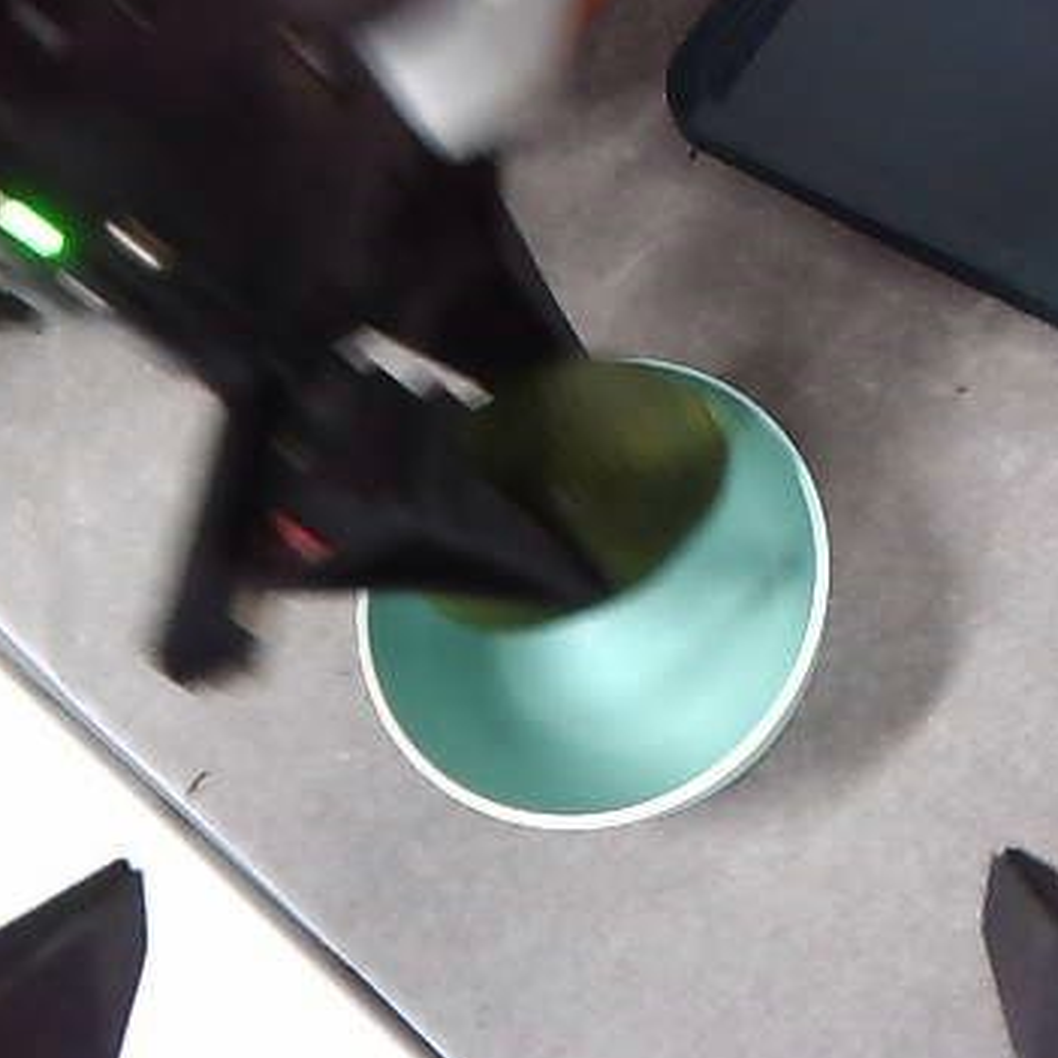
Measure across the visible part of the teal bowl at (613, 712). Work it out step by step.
True size ~ 11.4 cm
Edges: (435, 782), (810, 474)
Size in pixels = sqrt((810 - 435)**2 + (782 - 474)**2) = 485 px
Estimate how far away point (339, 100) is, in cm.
21.0
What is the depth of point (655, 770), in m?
0.346
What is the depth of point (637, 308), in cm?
42.0
